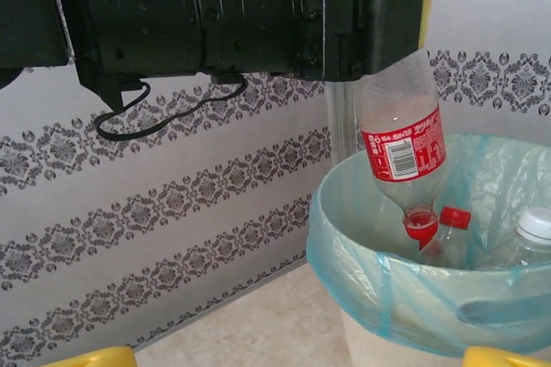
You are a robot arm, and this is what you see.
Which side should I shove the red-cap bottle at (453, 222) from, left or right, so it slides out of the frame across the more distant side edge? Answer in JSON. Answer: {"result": "right"}
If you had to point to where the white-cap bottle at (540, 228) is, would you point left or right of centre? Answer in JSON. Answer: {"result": "right"}
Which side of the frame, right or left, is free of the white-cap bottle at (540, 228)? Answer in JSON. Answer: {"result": "left"}
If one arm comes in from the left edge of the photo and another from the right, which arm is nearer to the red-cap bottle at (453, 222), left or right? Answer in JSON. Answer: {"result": "right"}
